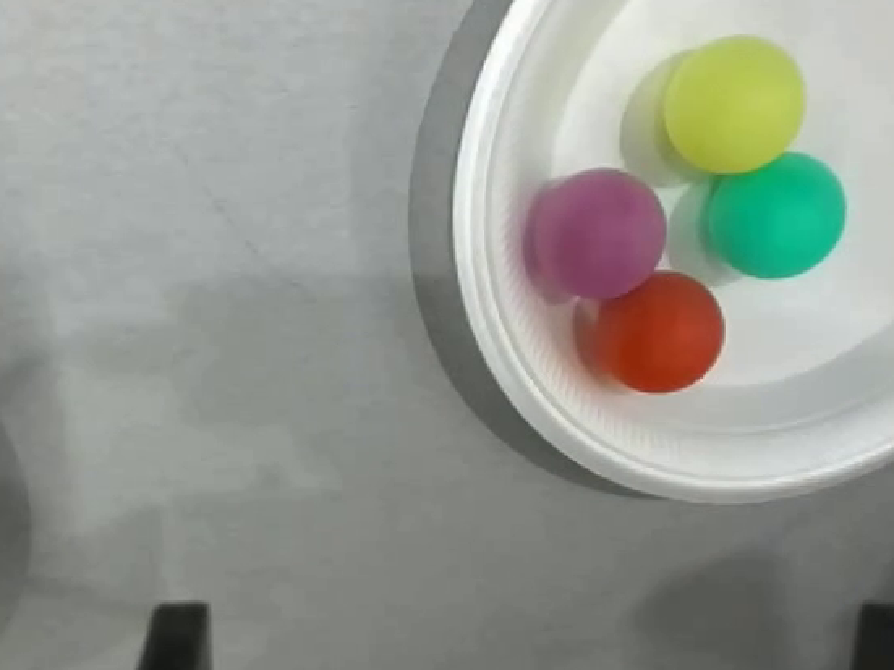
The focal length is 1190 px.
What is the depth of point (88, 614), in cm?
42.5
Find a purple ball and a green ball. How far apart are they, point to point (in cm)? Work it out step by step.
Purple ball: pixel (596, 217), depth ≈ 35.0 cm
Green ball: pixel (778, 206), depth ≈ 36.0 cm
Difference in the image plane ≈ 5.8 cm
Depth difference = 36.0 − 35.0 = 1.0 cm
Straight-line distance = √(difference in the image plane² + depth difference²) = √(5.8² + 1.0²) = 5.9 cm
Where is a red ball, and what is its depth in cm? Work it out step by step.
Location: (661, 322)
Edge pixels: (603, 371), (717, 303)
Apparent span = √((717 − 603)² + (371 − 303)²) = 133 px
Actual span ≈ 4.0 cm
Distance from the camera = focal length × actual span / apparent span = 1190 × 4.0 / 133 = 35.8 cm
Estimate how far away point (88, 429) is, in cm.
39.4
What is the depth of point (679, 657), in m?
0.478
